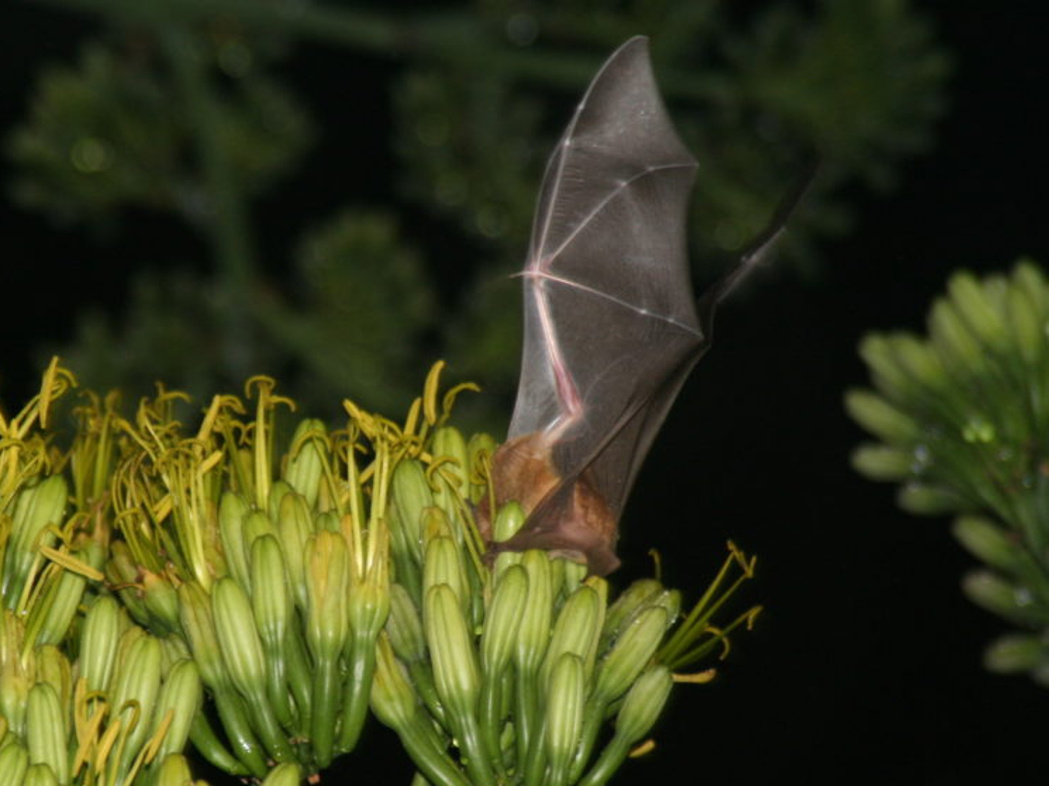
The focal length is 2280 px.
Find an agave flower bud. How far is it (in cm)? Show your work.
Location: (451, 652)
Edge pixels: (437, 585), (463, 721)
Size in the image = √((463 - 437)² + (721 - 585)²) = 138 px
Real size ≈ 4.4 cm
Distance = focal length · real size / size in the image = 2280 · 4.4 / 138 = 72.7 cm
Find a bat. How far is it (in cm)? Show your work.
Location: (604, 314)
Edge pixels: (565, 548), (647, 42)
Size in the image = √((647 - 565)² + (548 - 42)²) = 513 px
Real size ≈ 17.5 cm
Distance = focal length · real size / size in the image = 2280 · 17.5 / 513 = 77.8 cm
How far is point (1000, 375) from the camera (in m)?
0.810
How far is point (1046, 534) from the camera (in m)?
0.796
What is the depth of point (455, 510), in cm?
75.0
